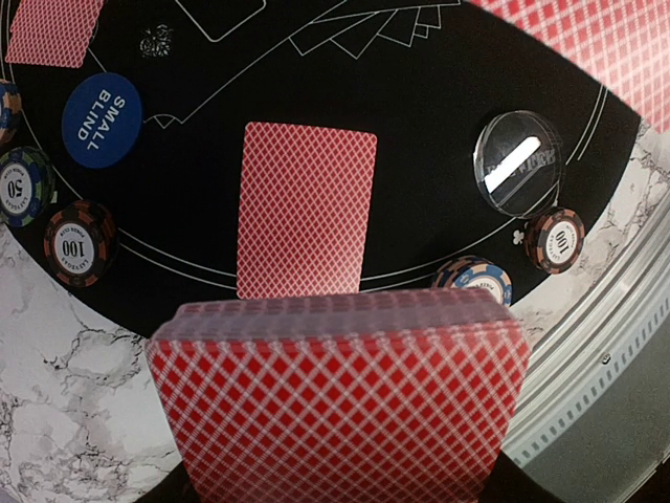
[request] How far back from the lens is the mat at pixel (x=419, y=157)? I need it in inches. Roughly is fine. Don't use digits.
[reply] Seven inches
[request] Which lies at the greater depth: the deck at pixel (x=340, y=403) or the point at (x=466, y=176)?
[reply] The point at (x=466, y=176)
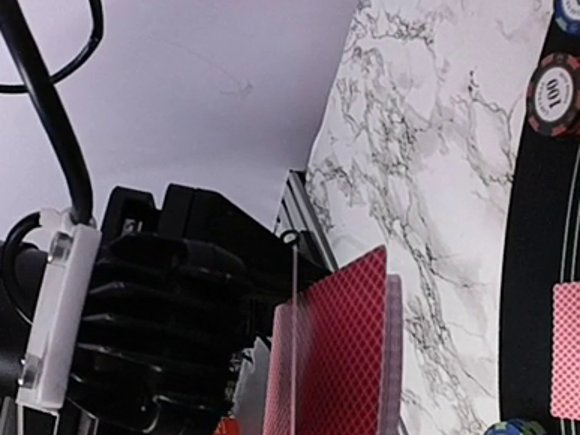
[request] How far back from the lens is the point at (x=171, y=303)? I need it in inches. Roughly is fine. Don't use digits.
[reply] Three inches
[request] Which lies at the greater depth: the point at (x=71, y=86) or the point at (x=400, y=51)?
[reply] The point at (x=71, y=86)
